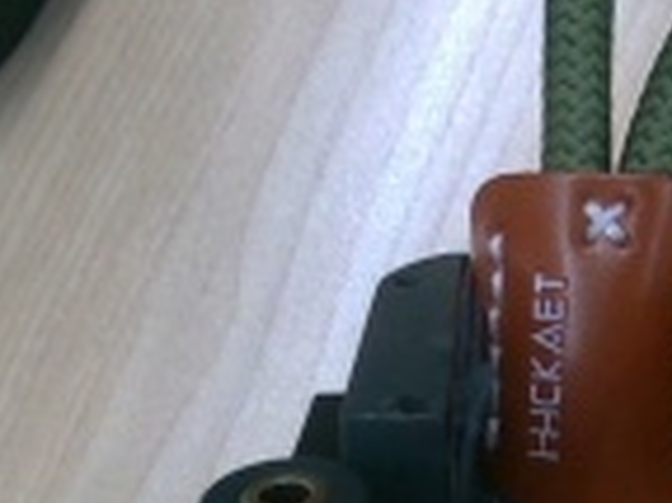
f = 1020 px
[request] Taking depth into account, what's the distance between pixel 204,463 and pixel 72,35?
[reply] 0.092 meters
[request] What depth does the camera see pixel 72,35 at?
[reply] 0.228 meters
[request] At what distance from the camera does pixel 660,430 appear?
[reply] 0.094 meters
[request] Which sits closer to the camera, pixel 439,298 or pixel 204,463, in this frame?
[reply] pixel 439,298
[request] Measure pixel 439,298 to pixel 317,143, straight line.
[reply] 0.117 meters
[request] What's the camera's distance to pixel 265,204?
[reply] 0.213 meters
